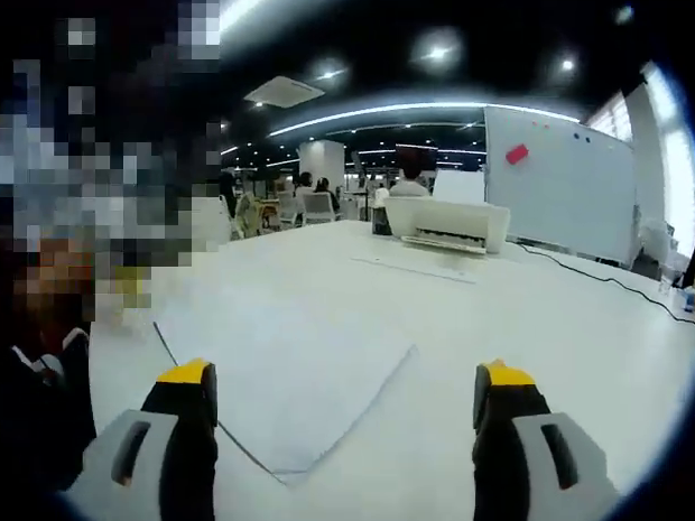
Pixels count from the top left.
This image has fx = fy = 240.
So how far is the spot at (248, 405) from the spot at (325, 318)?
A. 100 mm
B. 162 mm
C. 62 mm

B

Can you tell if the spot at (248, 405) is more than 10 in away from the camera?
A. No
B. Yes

A

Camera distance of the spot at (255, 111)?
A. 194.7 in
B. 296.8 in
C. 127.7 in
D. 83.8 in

C

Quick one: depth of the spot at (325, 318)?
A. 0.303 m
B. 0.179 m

A

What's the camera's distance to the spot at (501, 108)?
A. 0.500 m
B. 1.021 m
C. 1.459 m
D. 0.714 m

D

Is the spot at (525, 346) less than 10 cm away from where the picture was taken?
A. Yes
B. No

B

